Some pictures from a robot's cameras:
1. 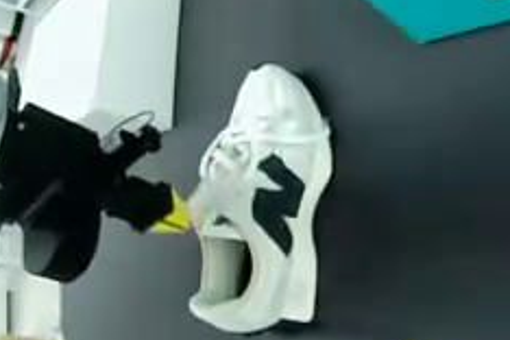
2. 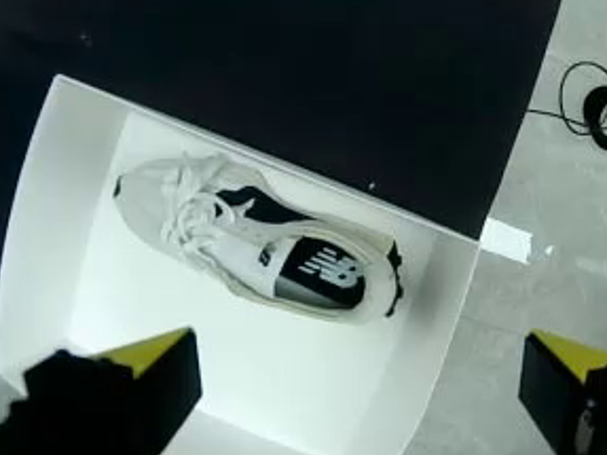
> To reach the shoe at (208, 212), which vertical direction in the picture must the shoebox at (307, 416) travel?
up
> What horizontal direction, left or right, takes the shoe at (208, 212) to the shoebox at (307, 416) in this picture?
right
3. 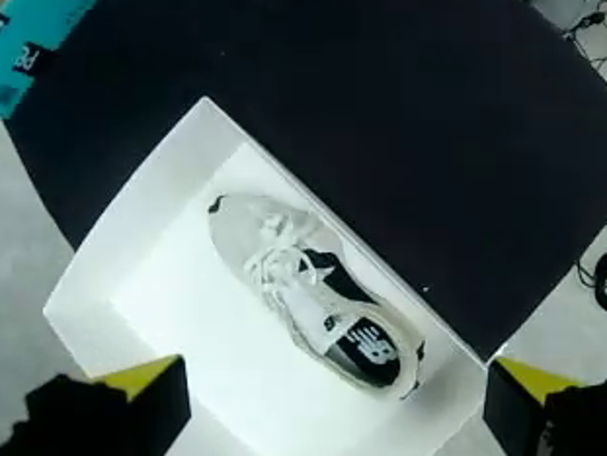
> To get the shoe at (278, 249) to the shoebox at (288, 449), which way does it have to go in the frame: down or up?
down
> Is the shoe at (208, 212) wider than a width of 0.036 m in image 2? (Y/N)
Y
